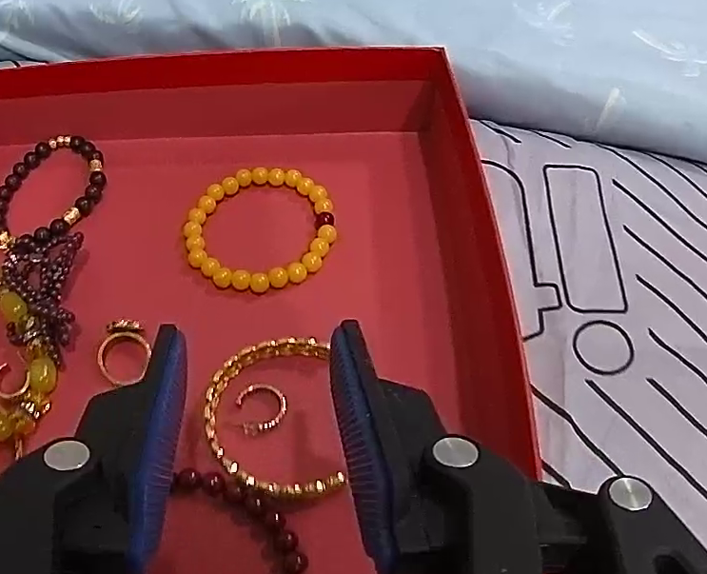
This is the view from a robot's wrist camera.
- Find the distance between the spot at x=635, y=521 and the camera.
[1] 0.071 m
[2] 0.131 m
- 1
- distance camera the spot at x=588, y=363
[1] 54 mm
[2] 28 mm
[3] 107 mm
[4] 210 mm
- 4
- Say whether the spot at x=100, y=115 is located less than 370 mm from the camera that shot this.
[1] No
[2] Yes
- 2
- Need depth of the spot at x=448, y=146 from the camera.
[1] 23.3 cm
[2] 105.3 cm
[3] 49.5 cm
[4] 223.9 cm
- 1
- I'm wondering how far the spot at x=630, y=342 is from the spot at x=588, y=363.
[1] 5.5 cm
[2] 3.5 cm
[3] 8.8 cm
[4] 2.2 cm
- 4
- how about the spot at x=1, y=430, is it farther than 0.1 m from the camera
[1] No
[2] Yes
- 2
